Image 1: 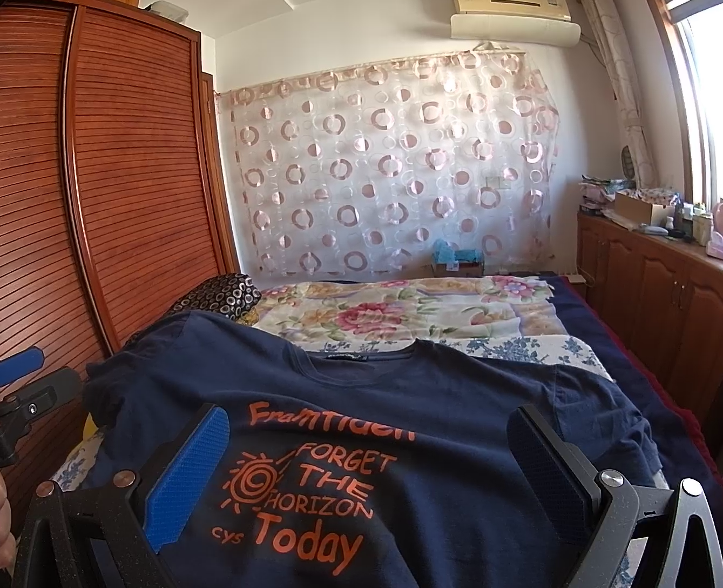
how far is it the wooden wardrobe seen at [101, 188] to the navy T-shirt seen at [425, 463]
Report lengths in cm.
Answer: Roughly 107 centimeters.
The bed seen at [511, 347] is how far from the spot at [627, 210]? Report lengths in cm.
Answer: Roughly 152 centimeters.
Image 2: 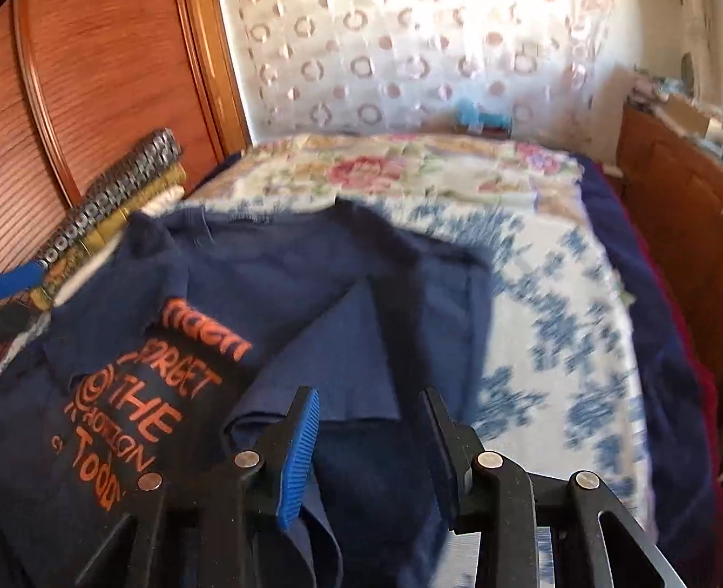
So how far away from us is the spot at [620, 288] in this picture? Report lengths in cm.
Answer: Roughly 54 centimeters.
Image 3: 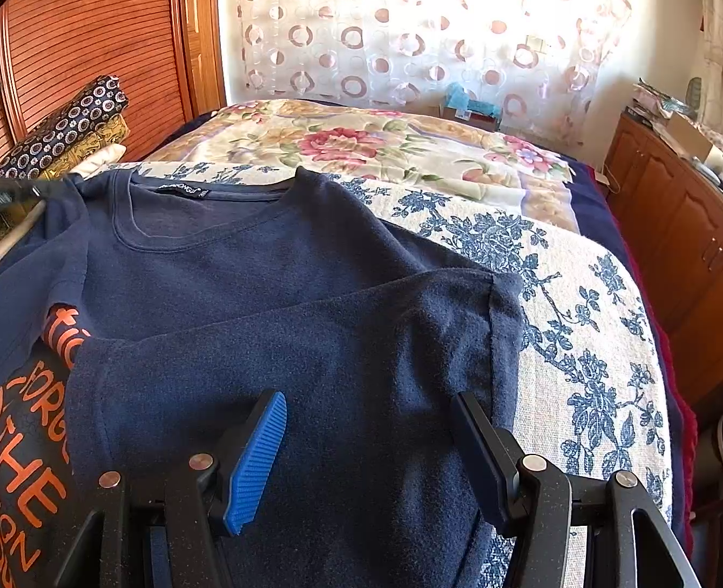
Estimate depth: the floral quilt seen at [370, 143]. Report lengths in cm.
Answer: Roughly 93 centimeters.
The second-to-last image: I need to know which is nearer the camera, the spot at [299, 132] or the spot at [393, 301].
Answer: The spot at [393, 301].
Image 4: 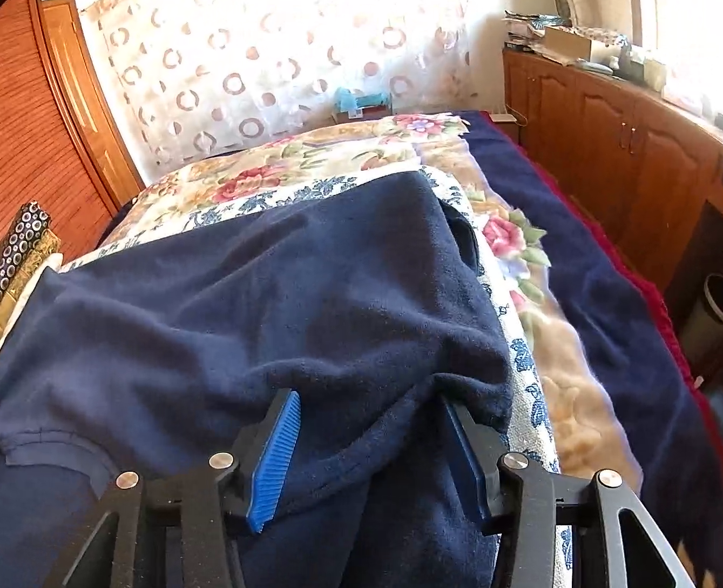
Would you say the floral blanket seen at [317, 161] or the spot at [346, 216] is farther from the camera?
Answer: The floral blanket seen at [317, 161].
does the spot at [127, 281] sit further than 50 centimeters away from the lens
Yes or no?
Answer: No.
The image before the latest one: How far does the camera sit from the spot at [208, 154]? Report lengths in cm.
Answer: Roughly 85 centimeters.
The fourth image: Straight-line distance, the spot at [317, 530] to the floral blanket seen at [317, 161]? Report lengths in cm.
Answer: Roughly 104 centimeters.
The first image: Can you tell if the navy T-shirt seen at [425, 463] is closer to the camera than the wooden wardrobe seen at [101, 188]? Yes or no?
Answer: Yes.
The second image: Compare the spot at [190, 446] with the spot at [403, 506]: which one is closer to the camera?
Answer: The spot at [403, 506].
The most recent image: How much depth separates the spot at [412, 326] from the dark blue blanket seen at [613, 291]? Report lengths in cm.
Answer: Roughly 32 centimeters.
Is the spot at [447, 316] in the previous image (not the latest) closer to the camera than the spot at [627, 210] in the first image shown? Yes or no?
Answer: Yes.
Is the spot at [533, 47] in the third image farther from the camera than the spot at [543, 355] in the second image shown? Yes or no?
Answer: Yes.
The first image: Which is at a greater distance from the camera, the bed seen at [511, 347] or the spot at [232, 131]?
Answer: The spot at [232, 131].
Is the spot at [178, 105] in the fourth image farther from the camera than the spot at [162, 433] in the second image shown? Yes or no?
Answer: Yes.
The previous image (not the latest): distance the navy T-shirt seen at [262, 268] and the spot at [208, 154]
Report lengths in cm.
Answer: Roughly 89 centimeters.
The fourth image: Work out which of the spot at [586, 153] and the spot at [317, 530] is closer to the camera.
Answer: The spot at [317, 530].
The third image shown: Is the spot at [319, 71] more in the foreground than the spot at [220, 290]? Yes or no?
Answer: No.
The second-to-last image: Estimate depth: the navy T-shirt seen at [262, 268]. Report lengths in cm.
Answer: Roughly 17 centimeters.
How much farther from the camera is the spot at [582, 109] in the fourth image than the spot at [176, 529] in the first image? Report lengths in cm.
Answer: 90 centimeters.
